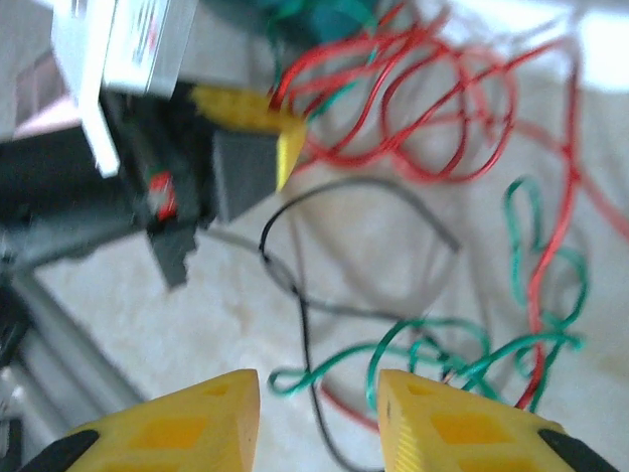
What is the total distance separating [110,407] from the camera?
10.61 inches

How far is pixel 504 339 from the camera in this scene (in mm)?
176

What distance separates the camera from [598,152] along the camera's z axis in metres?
0.175

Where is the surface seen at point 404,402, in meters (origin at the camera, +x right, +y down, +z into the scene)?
(0.017, 0.031, 0.073)

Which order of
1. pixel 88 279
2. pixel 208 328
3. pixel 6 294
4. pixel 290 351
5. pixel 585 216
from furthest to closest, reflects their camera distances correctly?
pixel 6 294, pixel 88 279, pixel 208 328, pixel 290 351, pixel 585 216

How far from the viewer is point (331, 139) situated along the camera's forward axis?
238 mm

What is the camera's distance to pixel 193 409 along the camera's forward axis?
7.1 cm

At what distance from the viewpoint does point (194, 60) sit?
0.306m

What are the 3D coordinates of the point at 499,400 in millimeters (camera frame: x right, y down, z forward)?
(81, 72, 171)

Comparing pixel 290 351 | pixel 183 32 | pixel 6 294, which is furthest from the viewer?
pixel 6 294

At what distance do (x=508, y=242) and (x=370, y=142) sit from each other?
91mm

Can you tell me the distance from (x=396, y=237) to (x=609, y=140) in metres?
0.104

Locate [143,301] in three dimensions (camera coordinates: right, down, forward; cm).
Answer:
(-12.1, 4.6, 27.9)

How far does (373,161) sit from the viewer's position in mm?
222

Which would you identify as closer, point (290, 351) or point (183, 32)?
point (183, 32)

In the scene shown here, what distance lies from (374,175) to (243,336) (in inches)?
4.80

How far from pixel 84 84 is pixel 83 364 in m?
0.241

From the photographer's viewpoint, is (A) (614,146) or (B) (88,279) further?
(B) (88,279)

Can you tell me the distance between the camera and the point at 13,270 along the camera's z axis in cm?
15.8

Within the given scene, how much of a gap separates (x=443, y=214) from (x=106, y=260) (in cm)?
25.1

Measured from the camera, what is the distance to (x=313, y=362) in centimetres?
21.4

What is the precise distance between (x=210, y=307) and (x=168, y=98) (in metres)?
0.131
